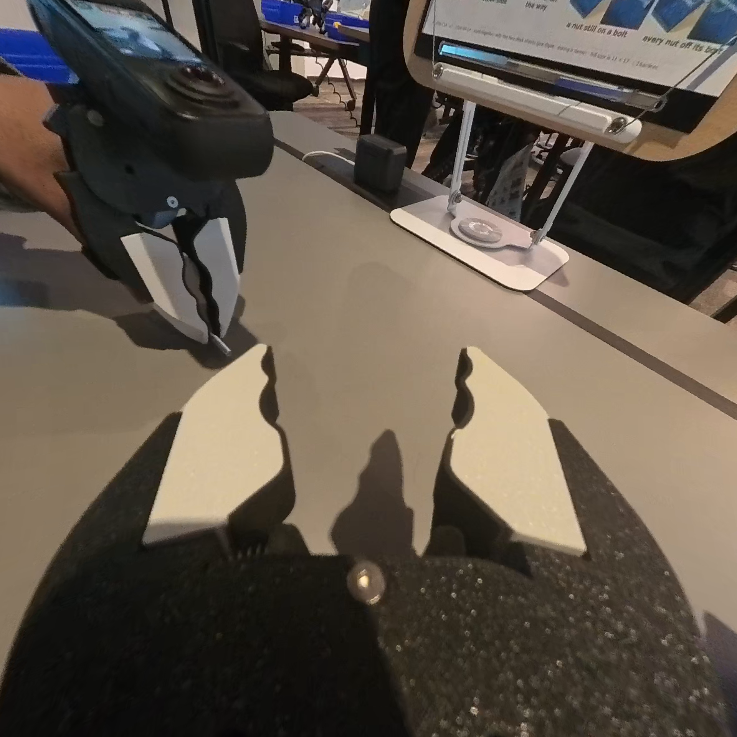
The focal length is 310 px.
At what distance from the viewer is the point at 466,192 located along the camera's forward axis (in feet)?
8.594

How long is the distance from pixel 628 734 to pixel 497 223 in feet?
1.762

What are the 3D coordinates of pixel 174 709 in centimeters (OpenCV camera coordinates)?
(-2.3, 4.1, 3.7)

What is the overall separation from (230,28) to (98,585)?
3.022 meters

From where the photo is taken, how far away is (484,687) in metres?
0.039

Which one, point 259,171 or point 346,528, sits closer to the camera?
point 259,171

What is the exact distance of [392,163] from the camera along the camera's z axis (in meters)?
0.469

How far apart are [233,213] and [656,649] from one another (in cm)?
25.8

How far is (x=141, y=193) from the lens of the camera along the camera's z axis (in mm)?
164

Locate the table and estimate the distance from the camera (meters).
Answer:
(399, 298), 0.325 meters

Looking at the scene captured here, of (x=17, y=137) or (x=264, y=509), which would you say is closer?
(x=264, y=509)

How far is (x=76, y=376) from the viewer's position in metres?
0.216

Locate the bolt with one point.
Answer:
(222, 347)

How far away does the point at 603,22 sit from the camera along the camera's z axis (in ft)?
0.826

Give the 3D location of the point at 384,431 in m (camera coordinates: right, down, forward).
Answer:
(0.011, 0.045, 0.222)

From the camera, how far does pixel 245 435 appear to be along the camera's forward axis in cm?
8.0

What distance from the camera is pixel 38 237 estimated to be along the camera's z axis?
1.006ft

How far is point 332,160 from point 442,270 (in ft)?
1.174

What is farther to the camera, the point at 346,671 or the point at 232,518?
the point at 232,518
